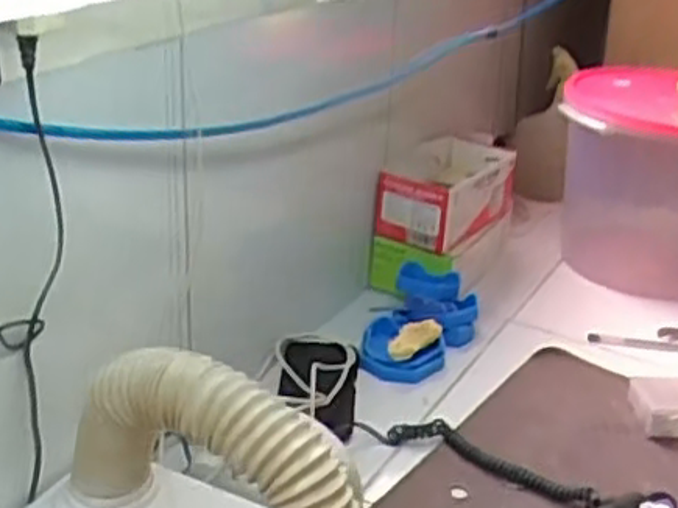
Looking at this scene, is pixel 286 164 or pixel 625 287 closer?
pixel 286 164

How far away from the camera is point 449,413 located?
99.2cm

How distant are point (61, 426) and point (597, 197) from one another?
0.843 meters

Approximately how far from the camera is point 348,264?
116.2 cm

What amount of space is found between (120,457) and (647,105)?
0.930 meters

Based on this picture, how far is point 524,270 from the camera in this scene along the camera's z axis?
137.8cm

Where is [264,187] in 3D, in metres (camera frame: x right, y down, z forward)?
(-0.080, -0.071, 1.015)

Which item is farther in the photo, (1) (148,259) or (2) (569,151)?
(2) (569,151)

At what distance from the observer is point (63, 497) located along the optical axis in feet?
2.480

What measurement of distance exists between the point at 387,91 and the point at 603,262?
459 mm

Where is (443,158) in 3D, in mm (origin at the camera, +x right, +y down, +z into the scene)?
(150, -138, 1360)

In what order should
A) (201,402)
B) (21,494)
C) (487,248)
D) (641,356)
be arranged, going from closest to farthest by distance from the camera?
(201,402), (21,494), (641,356), (487,248)

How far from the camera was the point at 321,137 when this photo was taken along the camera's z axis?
3.322 feet

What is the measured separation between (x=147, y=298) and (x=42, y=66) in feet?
1.441

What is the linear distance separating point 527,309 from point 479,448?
32.3cm

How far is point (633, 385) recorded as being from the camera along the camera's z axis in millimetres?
1030

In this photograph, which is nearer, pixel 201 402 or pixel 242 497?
pixel 201 402

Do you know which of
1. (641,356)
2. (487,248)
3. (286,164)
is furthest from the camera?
(487,248)

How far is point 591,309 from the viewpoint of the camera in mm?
1232

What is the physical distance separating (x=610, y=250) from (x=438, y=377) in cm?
40.8

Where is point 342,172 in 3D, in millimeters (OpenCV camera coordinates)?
(4, -99, 1150)

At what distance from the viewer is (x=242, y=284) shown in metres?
1.086

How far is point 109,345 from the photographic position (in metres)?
1.086
